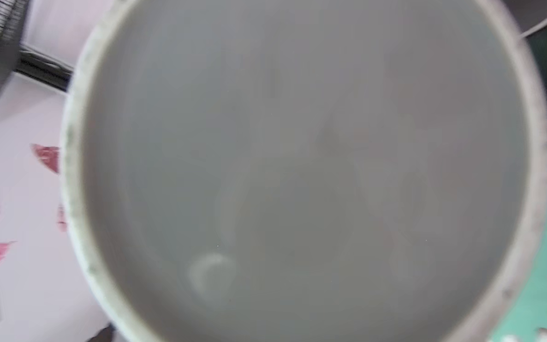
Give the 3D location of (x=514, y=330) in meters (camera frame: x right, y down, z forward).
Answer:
(0.164, 0.101, 0.199)

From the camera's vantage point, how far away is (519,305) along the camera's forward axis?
20.0 centimetres

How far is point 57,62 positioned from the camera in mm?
684

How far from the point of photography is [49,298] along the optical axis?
0.653m

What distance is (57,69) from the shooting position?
0.687 meters

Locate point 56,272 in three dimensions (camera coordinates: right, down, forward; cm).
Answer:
(-43.6, 19.3, 66.7)

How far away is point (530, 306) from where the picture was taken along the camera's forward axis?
19.6 cm

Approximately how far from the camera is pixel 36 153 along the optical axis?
672 mm

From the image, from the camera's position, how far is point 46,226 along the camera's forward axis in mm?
666

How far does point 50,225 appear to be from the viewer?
67.0 cm

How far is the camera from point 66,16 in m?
0.584

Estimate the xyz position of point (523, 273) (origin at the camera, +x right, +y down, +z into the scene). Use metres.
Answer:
(0.046, 0.018, 0.054)
